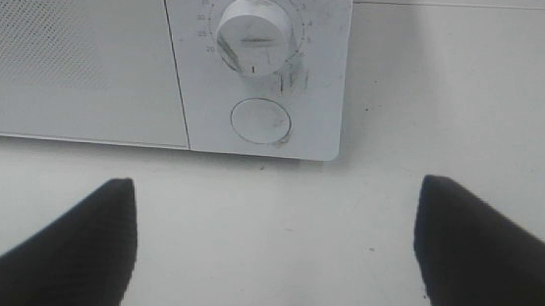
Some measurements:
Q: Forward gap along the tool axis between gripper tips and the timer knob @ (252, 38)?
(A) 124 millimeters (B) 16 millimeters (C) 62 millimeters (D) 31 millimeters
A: A
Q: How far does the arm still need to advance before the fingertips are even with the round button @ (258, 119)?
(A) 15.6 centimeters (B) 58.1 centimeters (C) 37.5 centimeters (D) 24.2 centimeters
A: A
